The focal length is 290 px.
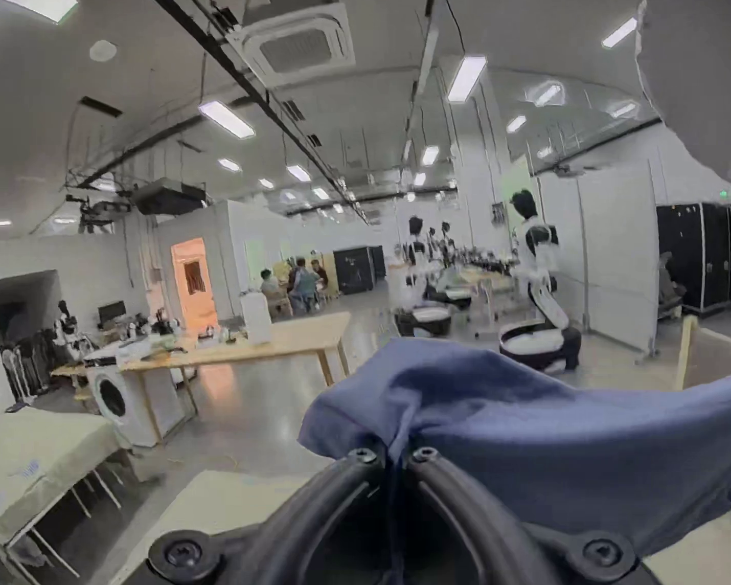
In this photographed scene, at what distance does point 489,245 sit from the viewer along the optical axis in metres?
5.154

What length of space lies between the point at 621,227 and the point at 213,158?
847.5 centimetres

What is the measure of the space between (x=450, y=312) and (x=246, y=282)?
16.590 ft

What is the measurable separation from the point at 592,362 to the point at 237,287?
22.257 ft

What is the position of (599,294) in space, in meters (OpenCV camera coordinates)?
(2.470, -0.011, 2.409)

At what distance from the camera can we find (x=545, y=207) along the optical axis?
3278 millimetres

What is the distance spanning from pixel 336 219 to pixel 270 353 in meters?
6.551

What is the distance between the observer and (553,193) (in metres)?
2.993

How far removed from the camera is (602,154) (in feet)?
18.443

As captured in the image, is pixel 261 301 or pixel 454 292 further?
pixel 454 292

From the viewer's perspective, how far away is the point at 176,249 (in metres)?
6.478

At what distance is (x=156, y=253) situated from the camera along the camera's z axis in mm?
6328

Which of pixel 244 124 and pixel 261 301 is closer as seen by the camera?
pixel 261 301

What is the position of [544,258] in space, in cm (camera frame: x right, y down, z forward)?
(135.5, -27.8, 193.3)

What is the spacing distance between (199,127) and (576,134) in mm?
9700

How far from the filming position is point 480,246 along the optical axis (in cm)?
519.8

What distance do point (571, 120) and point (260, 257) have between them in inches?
359.32

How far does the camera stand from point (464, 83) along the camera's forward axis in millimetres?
3192

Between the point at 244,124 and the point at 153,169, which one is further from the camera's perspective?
the point at 153,169

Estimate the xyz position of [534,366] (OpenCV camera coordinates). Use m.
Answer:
(1.369, 0.593, 2.042)

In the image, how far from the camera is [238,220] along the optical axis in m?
6.567

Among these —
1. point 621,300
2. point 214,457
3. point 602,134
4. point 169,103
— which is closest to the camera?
point 214,457

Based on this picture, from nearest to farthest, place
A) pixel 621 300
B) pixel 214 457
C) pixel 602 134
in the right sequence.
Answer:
pixel 214 457 < pixel 621 300 < pixel 602 134
